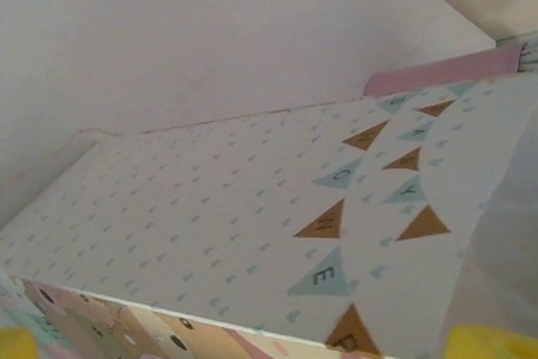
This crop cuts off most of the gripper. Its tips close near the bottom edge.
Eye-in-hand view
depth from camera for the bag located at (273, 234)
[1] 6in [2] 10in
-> [1] 6in
